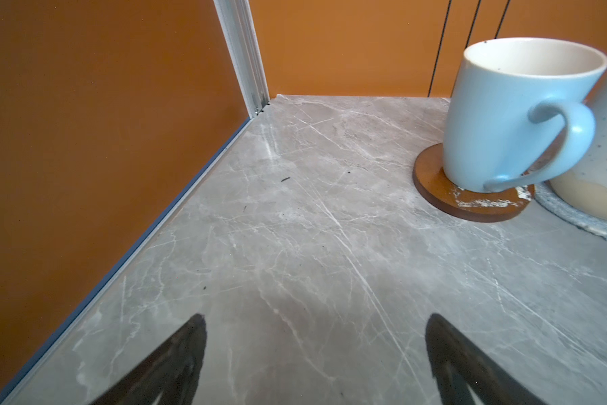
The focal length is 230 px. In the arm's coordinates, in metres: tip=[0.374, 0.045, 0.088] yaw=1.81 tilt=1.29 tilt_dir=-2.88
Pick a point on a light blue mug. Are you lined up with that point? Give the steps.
Light blue mug: pixel (509, 115)
Where the gripper would land if it went straight down: (324, 376)
Offset right in the image ≈ 0.137 m
Offset up in the image ≈ 0.117 m
Image right, in the arm's axes = (cos(yaw), sin(yaw)) = (cos(1.81), sin(1.81)) = (-0.237, 0.972)
Image up, in the arm's axes = (-sin(yaw), cos(yaw)) = (-0.972, -0.237)
Move = offset right × image right + offset up × image up = 0.137 × (-0.237, 0.972) + 0.117 × (-0.972, -0.237) = (-0.146, 0.105) m
Goal = tip + move = (0.374, 0.045) + (-0.146, 0.105) = (0.228, 0.150) m
Distance to move = √((-0.146)² + 0.105²) = 0.180 m
Lined up (within 0.02 m)? 0.180 ≥ 0.02, so no
